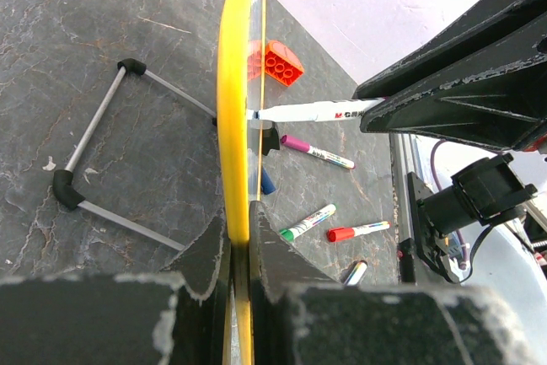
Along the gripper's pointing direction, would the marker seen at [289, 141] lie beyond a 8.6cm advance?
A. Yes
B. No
A
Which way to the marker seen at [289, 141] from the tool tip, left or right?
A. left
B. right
B
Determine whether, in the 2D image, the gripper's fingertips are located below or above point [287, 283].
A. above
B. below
A
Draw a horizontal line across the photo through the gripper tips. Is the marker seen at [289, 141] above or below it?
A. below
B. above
B
